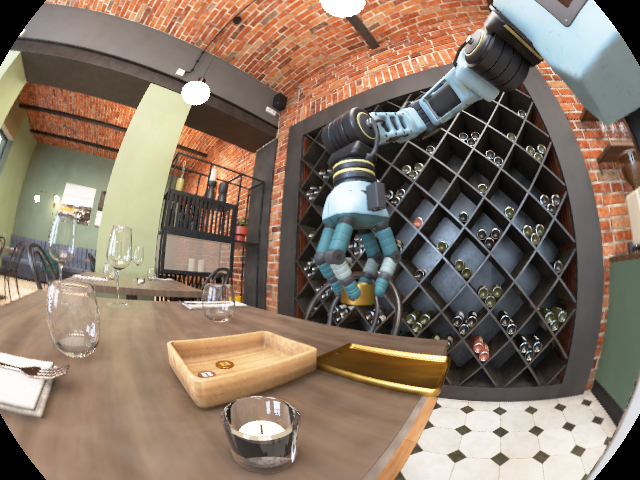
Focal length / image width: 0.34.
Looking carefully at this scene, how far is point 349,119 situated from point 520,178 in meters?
1.832

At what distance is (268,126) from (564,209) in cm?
322.5

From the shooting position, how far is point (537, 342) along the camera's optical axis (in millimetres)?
757

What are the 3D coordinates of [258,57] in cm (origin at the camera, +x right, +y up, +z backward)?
(-79.9, 237.1, -207.8)

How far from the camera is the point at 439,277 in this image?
1564mm

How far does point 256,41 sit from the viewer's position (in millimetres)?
1831

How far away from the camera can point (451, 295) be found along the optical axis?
1.476m

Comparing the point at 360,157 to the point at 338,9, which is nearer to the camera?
the point at 360,157

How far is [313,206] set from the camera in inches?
81.21

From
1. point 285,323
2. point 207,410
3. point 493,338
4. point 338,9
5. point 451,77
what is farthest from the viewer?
point 493,338

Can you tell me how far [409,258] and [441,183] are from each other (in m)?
0.706

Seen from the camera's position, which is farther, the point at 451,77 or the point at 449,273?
the point at 449,273

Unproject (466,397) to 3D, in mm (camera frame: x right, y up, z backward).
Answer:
(969, -1042, -954)

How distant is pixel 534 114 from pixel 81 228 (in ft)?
27.259

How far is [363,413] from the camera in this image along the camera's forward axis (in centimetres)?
16.0

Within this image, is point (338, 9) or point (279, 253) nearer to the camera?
point (338, 9)

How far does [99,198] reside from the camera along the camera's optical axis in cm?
373.6

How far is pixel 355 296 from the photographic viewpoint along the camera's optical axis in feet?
0.801

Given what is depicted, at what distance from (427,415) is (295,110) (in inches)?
132.75

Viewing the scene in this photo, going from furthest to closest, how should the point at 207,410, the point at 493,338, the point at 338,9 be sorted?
the point at 493,338 > the point at 338,9 > the point at 207,410

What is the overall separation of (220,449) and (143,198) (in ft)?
6.608

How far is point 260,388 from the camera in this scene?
189 millimetres

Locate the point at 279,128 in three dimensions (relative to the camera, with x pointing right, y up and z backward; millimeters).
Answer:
(-555, 1528, -2708)
